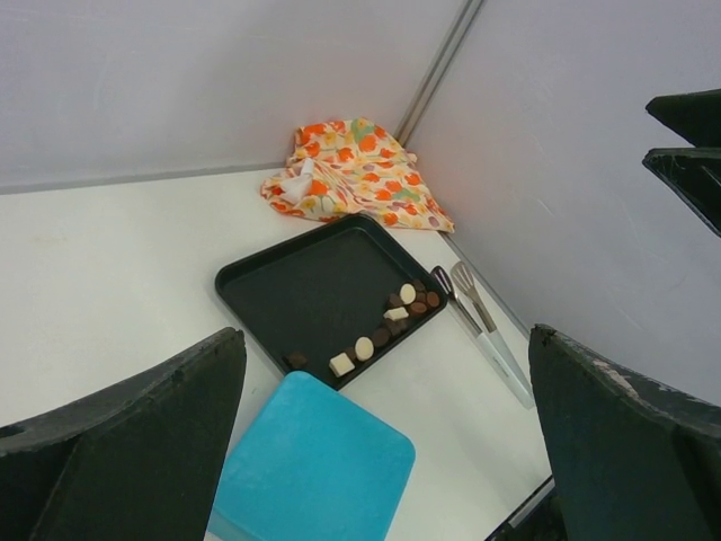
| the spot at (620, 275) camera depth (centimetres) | 82 |
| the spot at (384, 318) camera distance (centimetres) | 78 |
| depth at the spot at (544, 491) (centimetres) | 68 |
